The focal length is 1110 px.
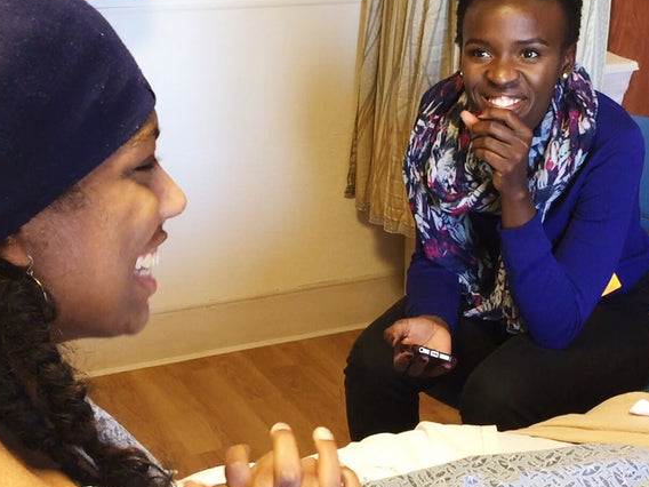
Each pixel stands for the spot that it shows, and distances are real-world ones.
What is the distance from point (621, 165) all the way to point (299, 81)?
3.49 ft

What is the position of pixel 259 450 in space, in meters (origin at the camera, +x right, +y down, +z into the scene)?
(-0.14, 0.44, 2.36)

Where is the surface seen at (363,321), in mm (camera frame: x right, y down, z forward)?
(107, 212, 2998)

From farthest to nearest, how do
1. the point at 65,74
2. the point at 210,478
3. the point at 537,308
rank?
the point at 537,308 → the point at 210,478 → the point at 65,74

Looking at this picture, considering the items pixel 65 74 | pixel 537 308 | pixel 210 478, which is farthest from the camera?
pixel 537 308

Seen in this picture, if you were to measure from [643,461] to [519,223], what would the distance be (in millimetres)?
500

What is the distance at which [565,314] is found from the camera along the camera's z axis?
1747mm

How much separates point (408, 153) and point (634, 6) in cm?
129

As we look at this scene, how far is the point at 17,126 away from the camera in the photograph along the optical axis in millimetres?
722

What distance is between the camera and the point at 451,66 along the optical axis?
249 cm

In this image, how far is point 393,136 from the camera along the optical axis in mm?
2576

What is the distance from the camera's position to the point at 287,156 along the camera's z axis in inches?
107

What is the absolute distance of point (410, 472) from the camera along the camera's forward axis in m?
1.38

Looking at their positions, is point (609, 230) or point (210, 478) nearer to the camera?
point (210, 478)

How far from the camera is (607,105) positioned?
185 cm

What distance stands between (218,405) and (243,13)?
2.96 ft

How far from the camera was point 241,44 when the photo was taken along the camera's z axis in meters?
2.55

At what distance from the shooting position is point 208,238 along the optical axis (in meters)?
2.70

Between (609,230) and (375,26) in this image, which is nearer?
(609,230)

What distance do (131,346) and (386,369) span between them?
3.28ft

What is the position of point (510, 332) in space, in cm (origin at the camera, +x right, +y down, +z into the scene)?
(32, 15, 189)

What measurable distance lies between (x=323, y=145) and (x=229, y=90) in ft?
0.98

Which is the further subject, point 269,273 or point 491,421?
point 269,273
